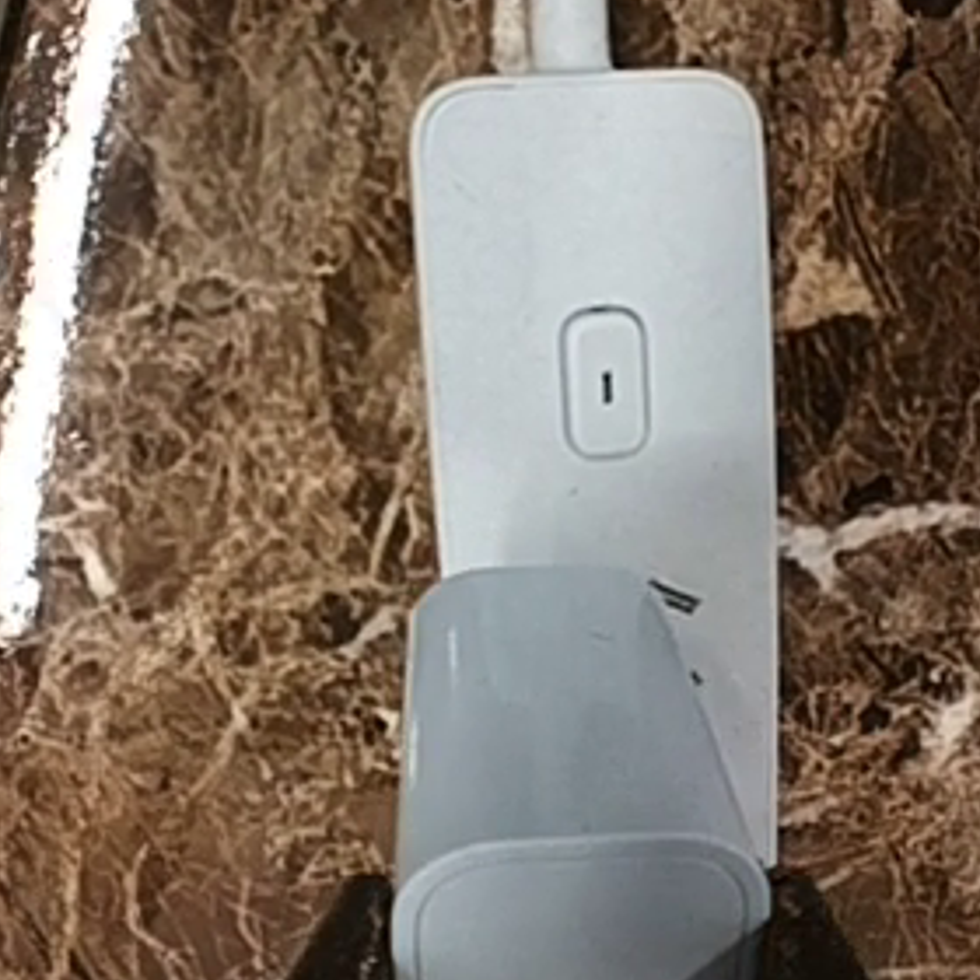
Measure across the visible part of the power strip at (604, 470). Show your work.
Actual size: about 4.3 cm
Endpoints: (434, 478), (776, 463)
Size in the image = sqrt((776 - 434)^2 + (478 - 463)^2) = 342 px
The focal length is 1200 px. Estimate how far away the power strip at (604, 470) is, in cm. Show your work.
Depth = focal length * actual size / size in the image = 1200 * 4.3 / 342 = 15.1 cm
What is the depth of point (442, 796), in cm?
8.2
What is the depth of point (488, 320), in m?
0.144
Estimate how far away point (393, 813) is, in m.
0.179
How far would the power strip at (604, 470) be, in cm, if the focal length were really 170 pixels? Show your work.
Depth = focal length * actual size / size in the image = 170 * 4.3 / 342 = 2.1 cm
